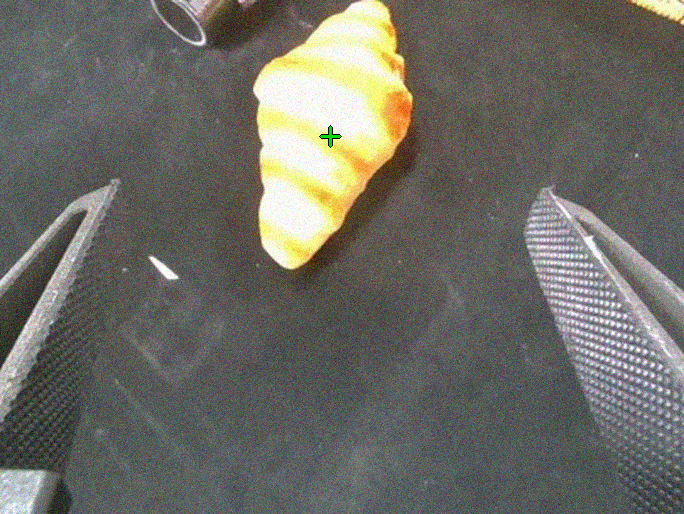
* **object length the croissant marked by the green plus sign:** 12 centimetres.
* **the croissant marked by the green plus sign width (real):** 8 centimetres.
